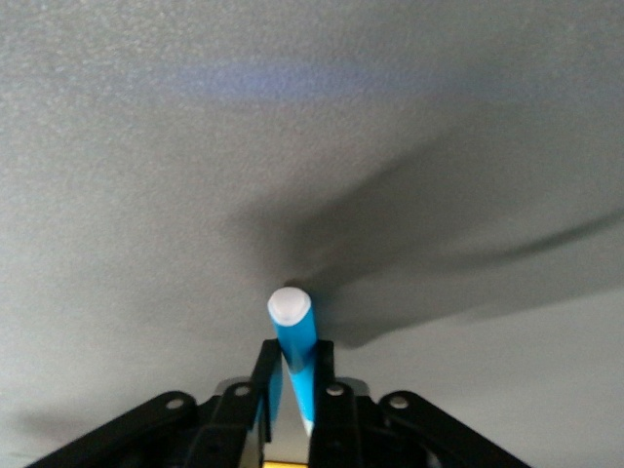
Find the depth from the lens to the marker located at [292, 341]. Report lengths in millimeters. Its depth is about 137 mm.
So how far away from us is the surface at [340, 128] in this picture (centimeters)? The depth is 9.0 cm.
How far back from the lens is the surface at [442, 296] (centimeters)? Looks like 13.3 cm.
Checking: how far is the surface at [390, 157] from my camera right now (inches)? 3.7 in from the camera.
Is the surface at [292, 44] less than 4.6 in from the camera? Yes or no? yes
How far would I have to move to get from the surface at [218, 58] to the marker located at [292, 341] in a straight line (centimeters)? About 9.6 cm apart.
